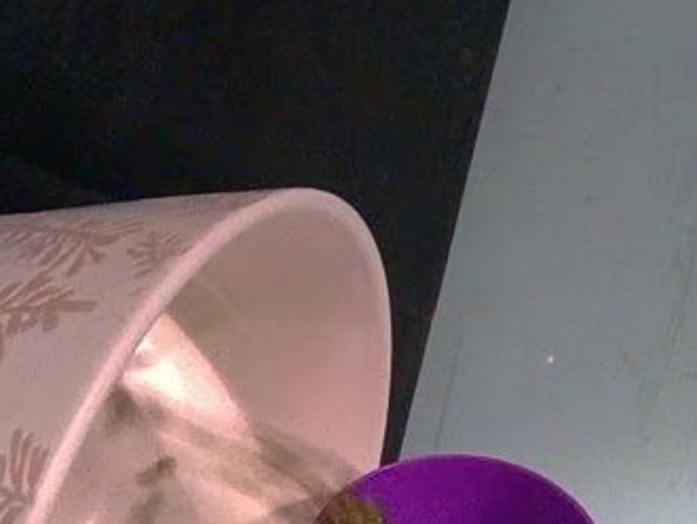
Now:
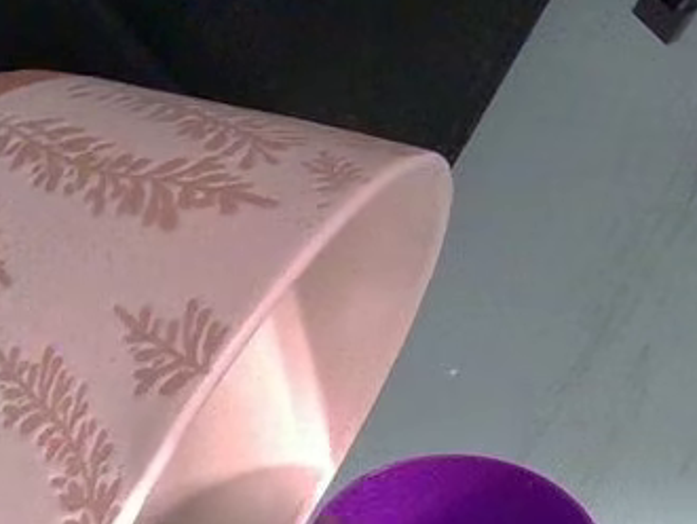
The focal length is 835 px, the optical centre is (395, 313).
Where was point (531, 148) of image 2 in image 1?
[561, 116]
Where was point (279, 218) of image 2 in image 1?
[94, 319]
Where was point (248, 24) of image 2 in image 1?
[152, 108]
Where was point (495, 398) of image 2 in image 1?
[598, 374]
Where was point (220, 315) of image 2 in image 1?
[40, 439]
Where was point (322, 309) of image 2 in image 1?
[294, 364]
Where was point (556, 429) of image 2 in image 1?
[670, 389]
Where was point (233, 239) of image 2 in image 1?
[50, 356]
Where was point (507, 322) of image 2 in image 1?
[588, 295]
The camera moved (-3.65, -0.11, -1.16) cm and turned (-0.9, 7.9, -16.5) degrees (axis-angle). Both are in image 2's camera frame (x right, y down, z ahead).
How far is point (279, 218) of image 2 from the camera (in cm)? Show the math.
Same point in image 1: (94, 319)
Lens distortion: small
Without the rotation = (94, 319) rotated by (0.9, -7.9, 16.5) degrees = (-29, 198)
Disparity in x = -29 - 279 = -308 px
Pixels from centre = -29 - 395 = -424 px
Depth = (focal length * move right - pixels from centre * move ahead) / disparity = (835 * (-3.65) - (-424) * (-1.16)) / (-308) = (-3047.75 - 491.84) / (-308) = -3539.59 / (-308) = 11.5 cm
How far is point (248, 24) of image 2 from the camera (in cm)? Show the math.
Same point in image 1: (152, 108)
Lens distortion: small
Without the rotation = (152, 108) rotated by (0.9, -7.9, 16.5) degrees = (97, 4)
Disparity in x = 97 - 248 = -151 px
Pixels from centre = 97 - 395 = -298 px
Depth = (focal length * move right - pixels from centre * move ahead) / disparity = (835 * (-3.65) - (-298) * (-1.16)) / (-151) = (-3047.75 - 345.68) / (-151) = -3393.43 / (-151) = 22.5 cm
